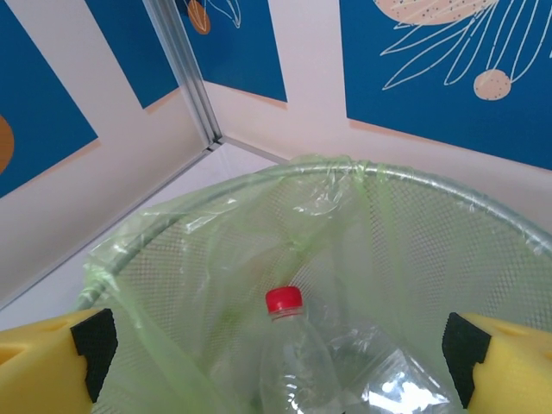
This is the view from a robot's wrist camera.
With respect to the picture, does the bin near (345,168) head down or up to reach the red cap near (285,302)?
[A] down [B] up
A
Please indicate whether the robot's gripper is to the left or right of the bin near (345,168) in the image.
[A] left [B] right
A
